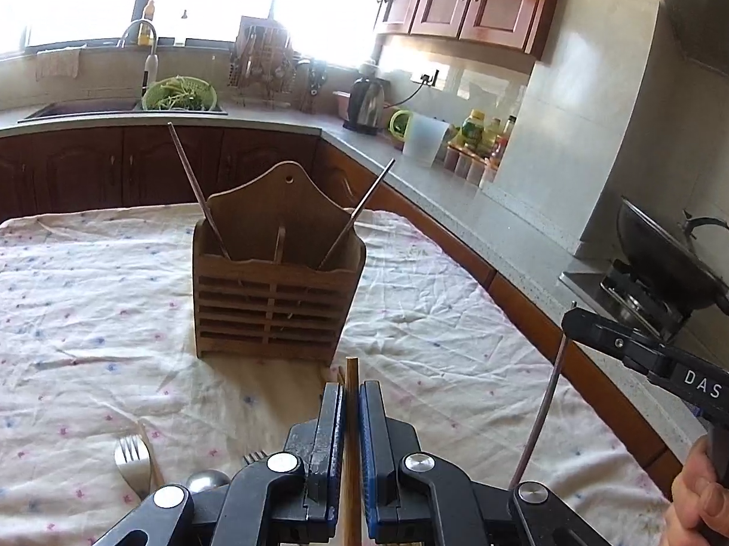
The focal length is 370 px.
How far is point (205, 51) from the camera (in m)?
1.321
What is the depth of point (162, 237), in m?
0.492
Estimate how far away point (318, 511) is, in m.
0.068
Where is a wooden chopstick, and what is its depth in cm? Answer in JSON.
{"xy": [352, 503], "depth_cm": 10.7}
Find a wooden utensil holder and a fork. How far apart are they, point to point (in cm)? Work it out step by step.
Wooden utensil holder: pixel (276, 289), depth ~ 31.5 cm
Fork: pixel (132, 458), depth ~ 22.7 cm
Gap in the image plane ~ 16.5 cm
Depth gap = 31.5 - 22.7 = 8.8 cm
Total distance = sqrt(gap in the image plane**2 + depth gap**2) = sqrt(16.5**2 + 8.8**2) = 18.7 cm
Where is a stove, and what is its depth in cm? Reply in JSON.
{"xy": [630, 301], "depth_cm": 59.6}
